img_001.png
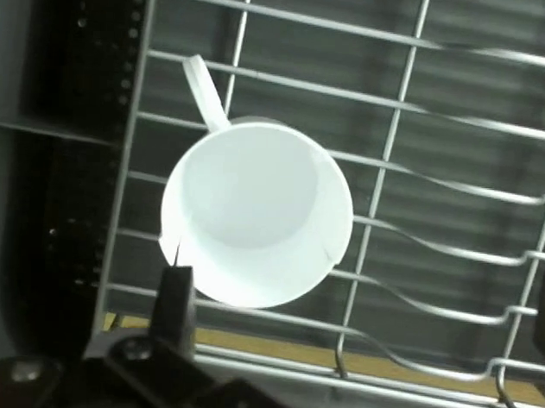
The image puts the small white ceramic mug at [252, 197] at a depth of 30.6 cm.
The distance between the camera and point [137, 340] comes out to 11.6 cm.
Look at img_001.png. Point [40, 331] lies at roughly 27.3 cm from the camera.
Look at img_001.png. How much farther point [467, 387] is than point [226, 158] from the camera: 5.7 cm.
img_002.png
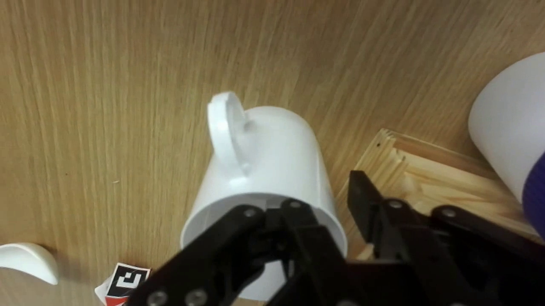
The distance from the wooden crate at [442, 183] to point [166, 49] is 15.9 cm.
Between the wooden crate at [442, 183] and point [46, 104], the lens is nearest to the wooden crate at [442, 183].
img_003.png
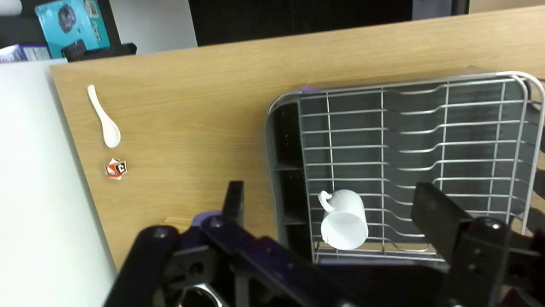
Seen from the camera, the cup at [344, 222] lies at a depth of 50.1 cm.
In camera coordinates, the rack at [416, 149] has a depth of 52.5 cm.
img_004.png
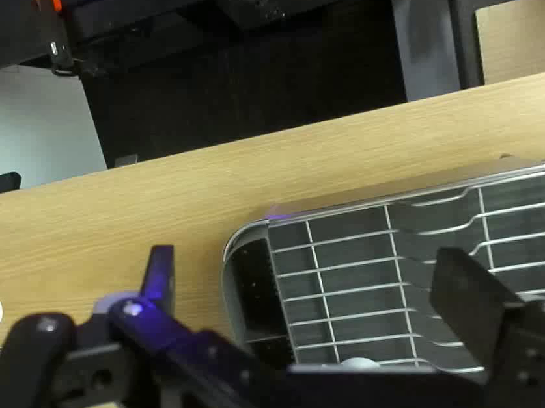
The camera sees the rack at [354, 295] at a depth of 56.1 cm.
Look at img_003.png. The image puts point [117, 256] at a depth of 83.5 cm.
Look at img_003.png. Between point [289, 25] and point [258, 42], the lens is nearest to point [258, 42].
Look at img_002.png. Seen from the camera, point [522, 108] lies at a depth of 15.0 cm.
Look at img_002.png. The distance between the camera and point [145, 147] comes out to 20.1 cm.
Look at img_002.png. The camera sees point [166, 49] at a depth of 16.4 cm.
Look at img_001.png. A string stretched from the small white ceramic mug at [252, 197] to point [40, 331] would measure 11.4 cm.
